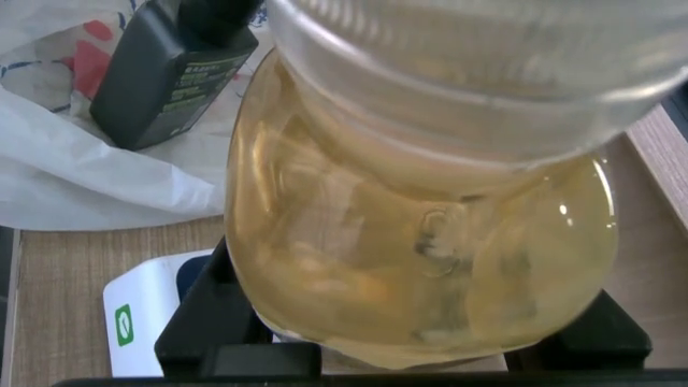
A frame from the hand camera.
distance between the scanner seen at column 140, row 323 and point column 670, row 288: 31.3 cm.
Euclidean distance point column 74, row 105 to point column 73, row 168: 7.5 cm.
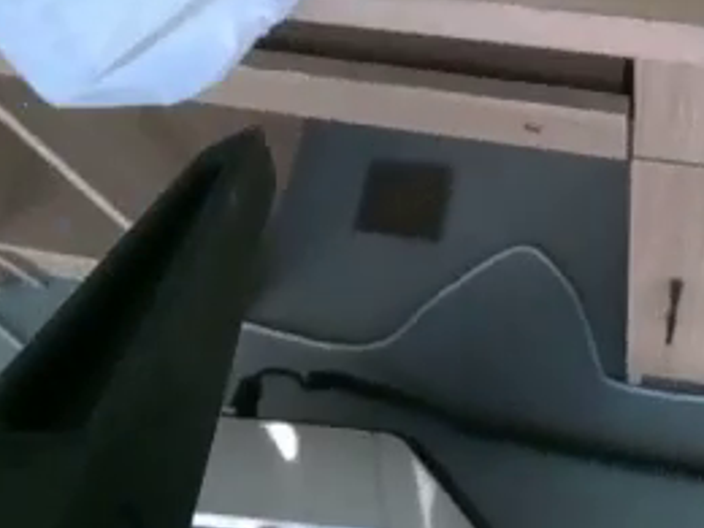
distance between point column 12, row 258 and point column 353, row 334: 43.6 cm.
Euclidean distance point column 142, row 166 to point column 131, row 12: 56.0 cm.
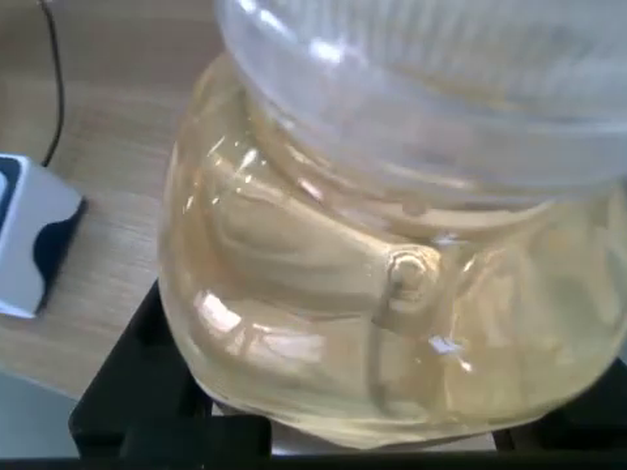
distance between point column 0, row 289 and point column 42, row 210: 6.6 cm.
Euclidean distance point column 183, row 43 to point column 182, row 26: 3.1 cm.
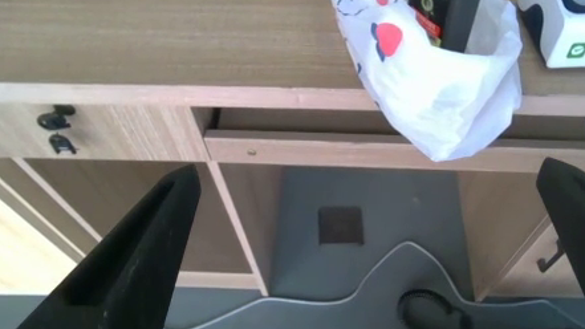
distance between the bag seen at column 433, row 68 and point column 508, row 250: 57.9 cm.
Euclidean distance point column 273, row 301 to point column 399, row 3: 79.4 cm.
